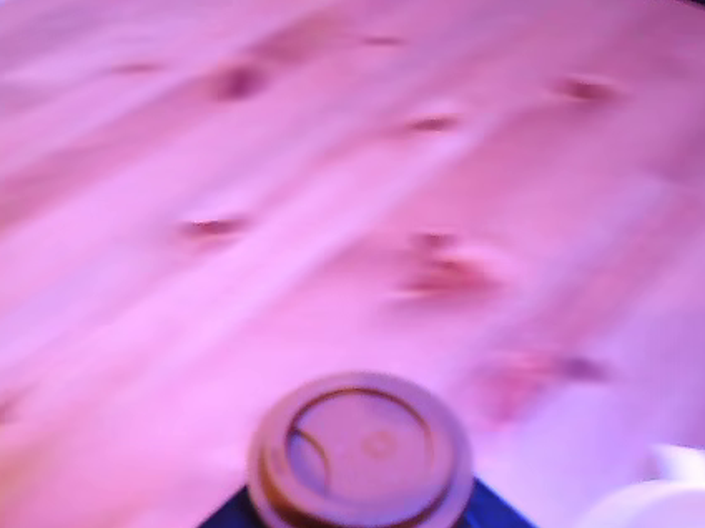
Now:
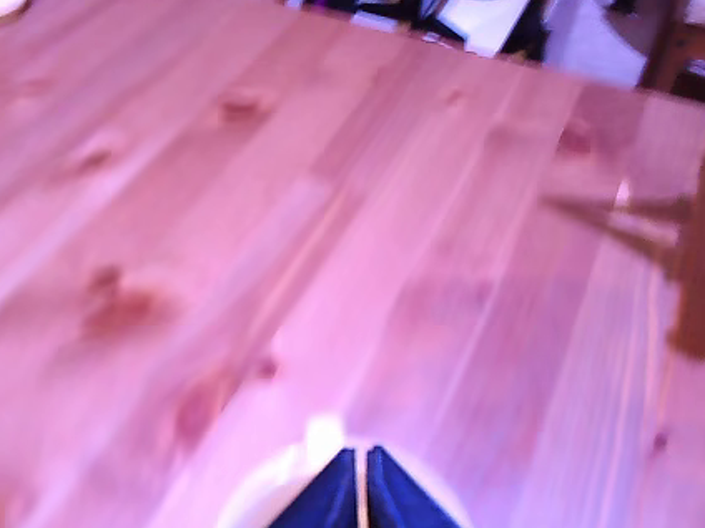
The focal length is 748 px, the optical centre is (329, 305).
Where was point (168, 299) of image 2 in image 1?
[494, 275]
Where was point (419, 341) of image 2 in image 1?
out of view
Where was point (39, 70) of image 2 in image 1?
[387, 25]
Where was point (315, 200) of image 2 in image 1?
[658, 202]
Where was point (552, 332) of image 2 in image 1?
out of view
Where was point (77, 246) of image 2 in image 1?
[408, 205]
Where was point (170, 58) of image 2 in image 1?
[516, 29]
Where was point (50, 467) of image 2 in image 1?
hidden
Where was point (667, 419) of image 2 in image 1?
out of view
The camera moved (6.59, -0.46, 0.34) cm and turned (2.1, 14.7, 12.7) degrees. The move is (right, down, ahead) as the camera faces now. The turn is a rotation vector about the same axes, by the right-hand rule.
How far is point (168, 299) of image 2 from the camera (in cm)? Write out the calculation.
Match in image 1: (494, 275)
Lens distortion: small
Without the rotation = (494, 275) rotated by (-2.1, -14.7, -12.7) degrees = (294, 289)
Parallax in x = 294 - 168 = 126 px
Pixels from centre = 294 - 329 = -35 px
Depth = (focal length * move right - pixels from centre * move ahead) / parallax = (748 * 6.59 - (-35) * 0.34) / 126 = (4929.32 - (-11.9)) / 126 = 4941.22 / 126 = 39.2 cm
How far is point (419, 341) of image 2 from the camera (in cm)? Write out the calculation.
Match in image 1: out of view, so can't triangulate
Depth ≈ 38.6 cm
